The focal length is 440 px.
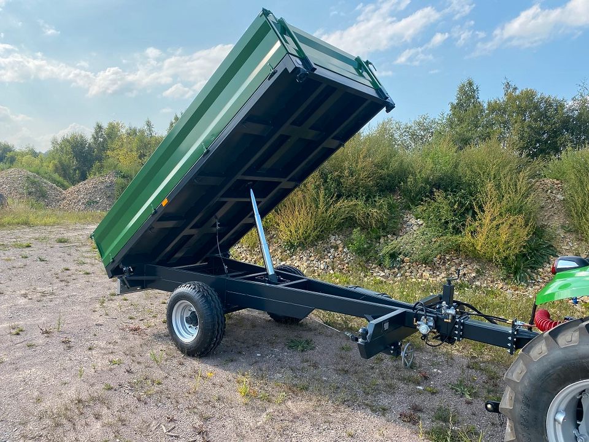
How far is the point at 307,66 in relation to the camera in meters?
3.69

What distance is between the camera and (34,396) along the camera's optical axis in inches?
154

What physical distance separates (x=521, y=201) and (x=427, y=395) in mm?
5806

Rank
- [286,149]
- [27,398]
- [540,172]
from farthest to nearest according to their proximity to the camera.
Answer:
[540,172]
[286,149]
[27,398]

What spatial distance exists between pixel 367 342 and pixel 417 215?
21.4ft

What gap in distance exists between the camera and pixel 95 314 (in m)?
6.45

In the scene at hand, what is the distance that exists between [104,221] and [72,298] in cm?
248

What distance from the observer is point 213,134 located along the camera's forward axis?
4258 mm

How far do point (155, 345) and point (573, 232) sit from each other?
7971mm

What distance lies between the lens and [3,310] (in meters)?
6.43

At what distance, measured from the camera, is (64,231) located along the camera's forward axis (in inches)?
640

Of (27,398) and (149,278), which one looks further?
(149,278)

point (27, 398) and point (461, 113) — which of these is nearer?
point (27, 398)

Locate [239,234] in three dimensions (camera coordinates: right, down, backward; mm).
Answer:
(-794, 191, -6344)

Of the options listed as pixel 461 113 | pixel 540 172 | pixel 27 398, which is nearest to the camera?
pixel 27 398

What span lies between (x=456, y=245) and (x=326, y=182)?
3.43 metres

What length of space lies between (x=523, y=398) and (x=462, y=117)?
2874cm

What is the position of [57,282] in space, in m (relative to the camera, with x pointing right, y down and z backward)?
(-4.50, 1.16, -8.34)

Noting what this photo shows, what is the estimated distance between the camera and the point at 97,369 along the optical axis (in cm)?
451

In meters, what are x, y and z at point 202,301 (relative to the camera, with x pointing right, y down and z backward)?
(-0.99, 0.86, -4.70)

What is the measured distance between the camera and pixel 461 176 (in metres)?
9.58

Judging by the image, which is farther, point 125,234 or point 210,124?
point 125,234

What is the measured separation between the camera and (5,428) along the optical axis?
3.43 meters
